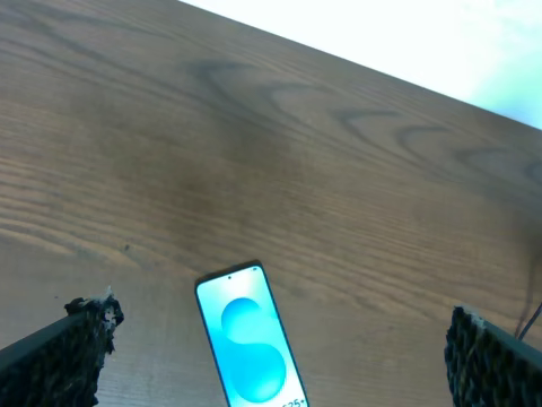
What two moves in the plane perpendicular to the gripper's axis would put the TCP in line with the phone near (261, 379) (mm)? Move 21 mm left and 242 mm down.
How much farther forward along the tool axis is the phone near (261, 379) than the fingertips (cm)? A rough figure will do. Estimated 18 cm.
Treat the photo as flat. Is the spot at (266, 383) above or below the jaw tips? The spot at (266, 383) appears below the jaw tips in the photo.
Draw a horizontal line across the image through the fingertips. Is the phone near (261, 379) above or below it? In the image, the phone near (261, 379) is below the fingertips.
